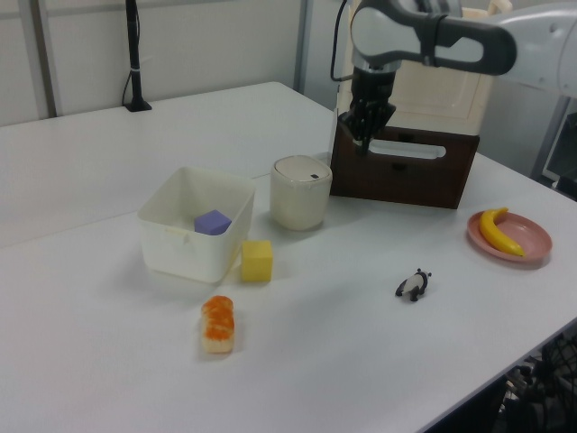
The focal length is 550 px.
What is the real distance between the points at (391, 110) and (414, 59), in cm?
28.9
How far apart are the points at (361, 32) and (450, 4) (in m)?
0.145
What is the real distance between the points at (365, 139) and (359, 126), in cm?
3.8
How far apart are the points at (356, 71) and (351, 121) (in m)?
0.087
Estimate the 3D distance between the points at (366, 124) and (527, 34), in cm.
38.7
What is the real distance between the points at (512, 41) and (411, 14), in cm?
14.4
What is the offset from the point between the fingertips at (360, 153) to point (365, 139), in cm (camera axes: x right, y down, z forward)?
0.8, -2.5, -2.0
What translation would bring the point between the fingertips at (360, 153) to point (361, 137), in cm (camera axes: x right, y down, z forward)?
-0.2, -2.5, -4.3
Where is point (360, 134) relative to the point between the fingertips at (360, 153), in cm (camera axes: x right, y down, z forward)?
-0.6, -3.1, -4.2
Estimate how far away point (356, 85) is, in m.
0.966
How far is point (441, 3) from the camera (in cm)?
79.9
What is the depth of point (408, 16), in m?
0.736
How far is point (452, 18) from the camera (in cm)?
70.6
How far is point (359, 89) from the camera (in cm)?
96.4
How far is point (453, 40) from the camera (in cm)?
69.5
